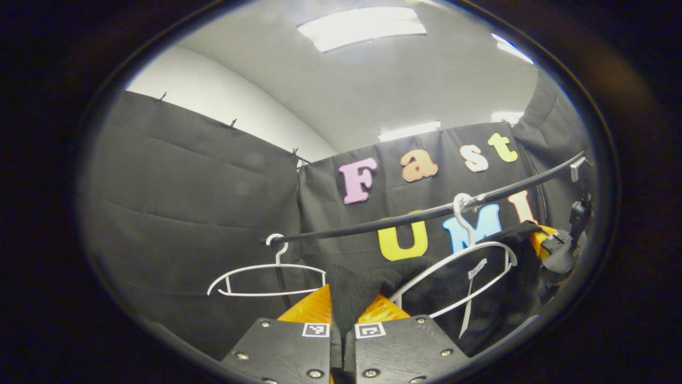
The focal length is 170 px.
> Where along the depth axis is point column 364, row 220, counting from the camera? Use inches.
Approx. 42.8 inches
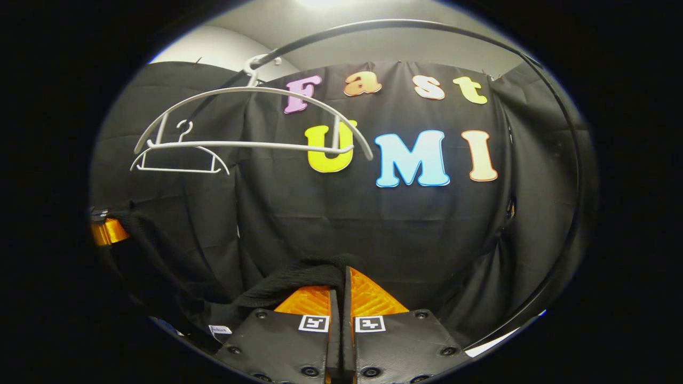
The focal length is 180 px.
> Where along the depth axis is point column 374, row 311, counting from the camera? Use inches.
Approx. 2.9 inches
